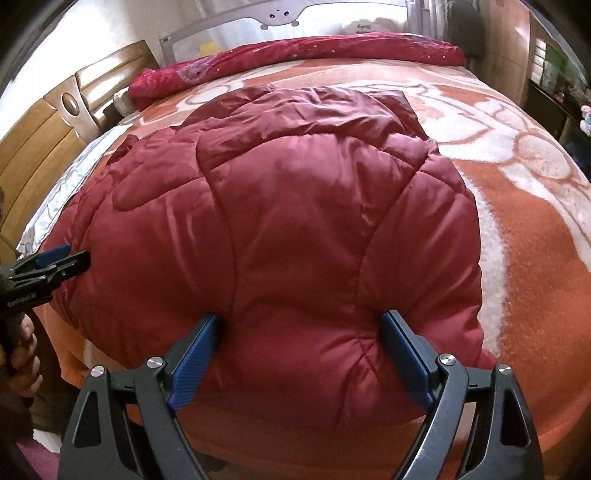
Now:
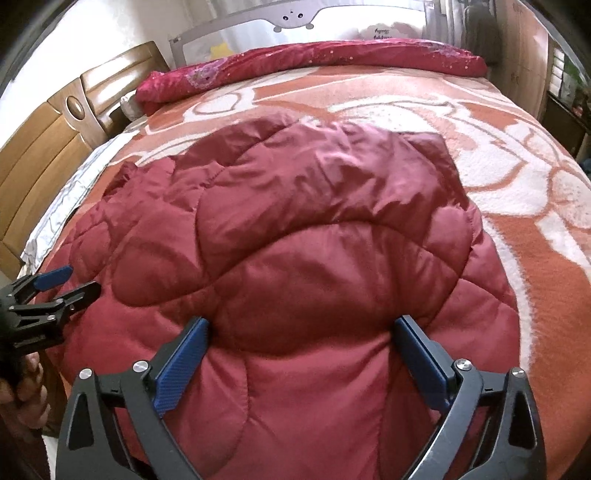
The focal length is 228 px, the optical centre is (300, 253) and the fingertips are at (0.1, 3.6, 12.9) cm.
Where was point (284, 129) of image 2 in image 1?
[268, 92]
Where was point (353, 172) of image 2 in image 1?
[321, 111]
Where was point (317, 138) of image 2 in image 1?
[294, 95]
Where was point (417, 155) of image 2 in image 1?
[377, 102]
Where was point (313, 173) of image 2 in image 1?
[289, 110]
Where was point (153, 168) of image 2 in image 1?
[155, 135]
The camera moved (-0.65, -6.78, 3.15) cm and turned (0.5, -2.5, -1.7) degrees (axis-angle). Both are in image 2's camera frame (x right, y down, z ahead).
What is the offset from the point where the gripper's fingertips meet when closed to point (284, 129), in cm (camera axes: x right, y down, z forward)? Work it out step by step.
In image 1: (268, 92)
Lens distortion: too large to triangulate
Depth: about 17.4 cm
Right of the camera: about -1.4 cm
Down from the camera: about -10.7 cm
Offset = (right, down, depth) - fingertips = (-1.4, -10.7, 17.4) - (0.1, 3.6, 12.9) = (-1.5, -14.3, 4.5) cm
Between the fingers? no
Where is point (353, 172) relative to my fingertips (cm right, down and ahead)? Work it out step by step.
In image 1: (321, 111)
Lens distortion: too large to triangulate
Depth: about 12.6 cm
Right of the camera: about 3.2 cm
Down from the camera: about -4.8 cm
Offset = (right, down, depth) - fingertips = (3.2, -4.8, 12.6) - (0.1, 3.6, 12.9) = (3.1, -8.4, -0.3) cm
Between the fingers? no
